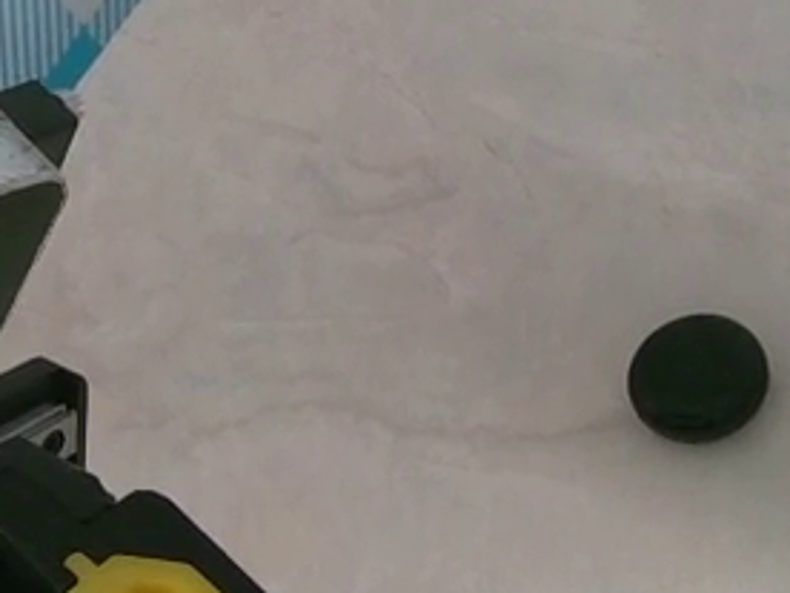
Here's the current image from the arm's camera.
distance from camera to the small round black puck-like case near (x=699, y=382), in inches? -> 15.7 in
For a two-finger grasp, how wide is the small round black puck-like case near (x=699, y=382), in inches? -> 1.9 in
